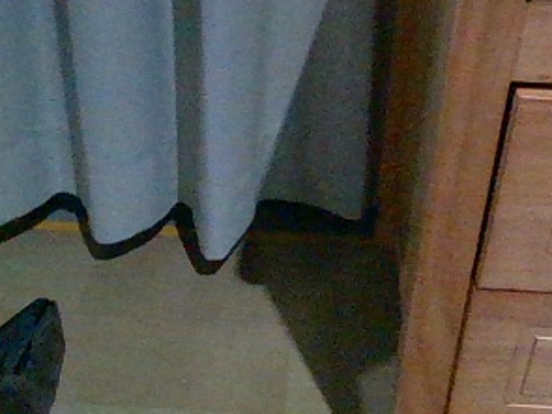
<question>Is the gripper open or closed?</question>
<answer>Can't tell from this view</answer>
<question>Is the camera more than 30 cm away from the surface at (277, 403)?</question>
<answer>Yes</answer>
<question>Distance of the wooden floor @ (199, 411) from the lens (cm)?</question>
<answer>74.4</answer>
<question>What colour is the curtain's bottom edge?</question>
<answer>Black</answer>
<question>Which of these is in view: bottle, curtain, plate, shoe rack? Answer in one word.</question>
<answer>Curtain</answer>
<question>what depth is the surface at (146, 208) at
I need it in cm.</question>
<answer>89.6</answer>
